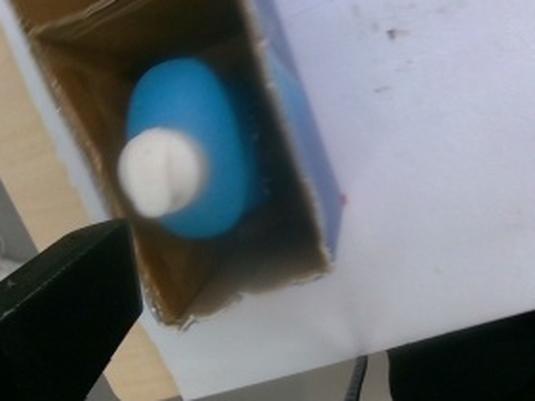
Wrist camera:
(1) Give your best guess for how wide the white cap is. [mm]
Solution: 32mm.
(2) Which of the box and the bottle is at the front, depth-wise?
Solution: The bottle.
